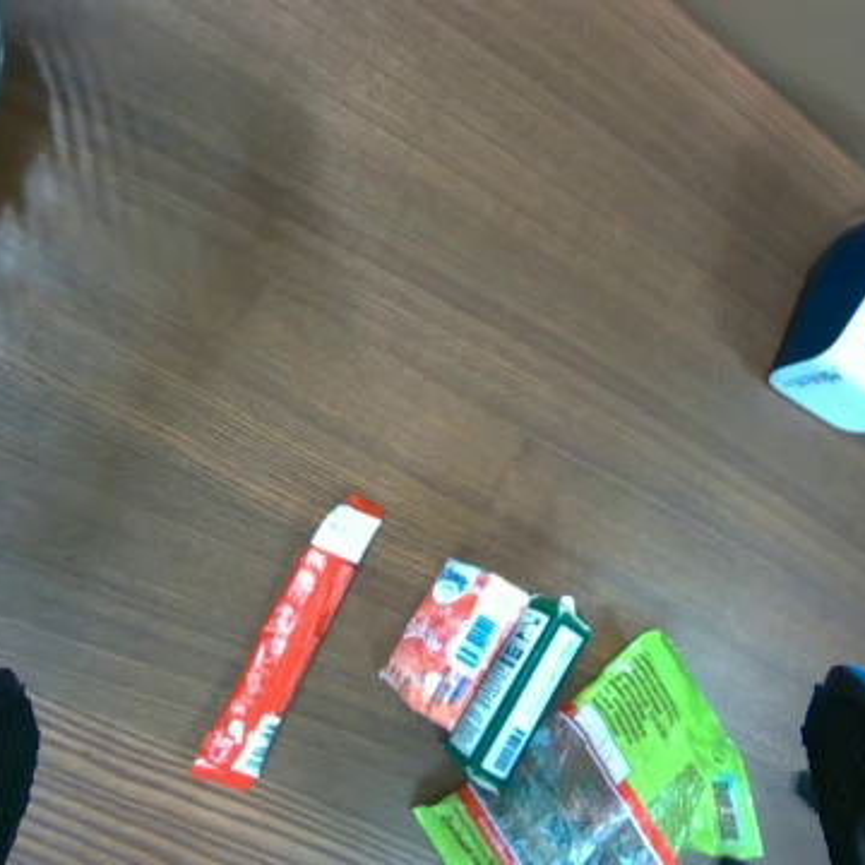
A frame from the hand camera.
shift to point the fingers at the long red packet at (234, 753) - 9.1 cm to the left / 23.0 cm down.
the long red packet at (234, 753) z distance from camera - 37.4 cm.
the snack packet at (467, 613) depth estimate - 37.0 cm.
the snack packet at (467, 613) sideways distance from gripper - 2.0 cm to the right.
